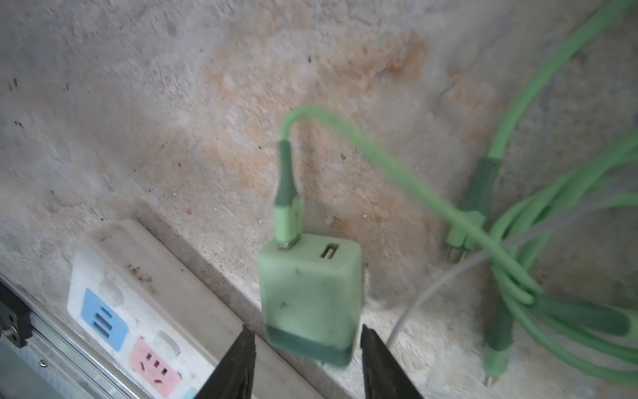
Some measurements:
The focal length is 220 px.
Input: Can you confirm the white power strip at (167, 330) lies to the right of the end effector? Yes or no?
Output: No
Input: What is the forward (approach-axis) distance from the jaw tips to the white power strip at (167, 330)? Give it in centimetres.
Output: About 2 cm
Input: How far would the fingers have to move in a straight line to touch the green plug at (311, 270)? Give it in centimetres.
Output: About 3 cm
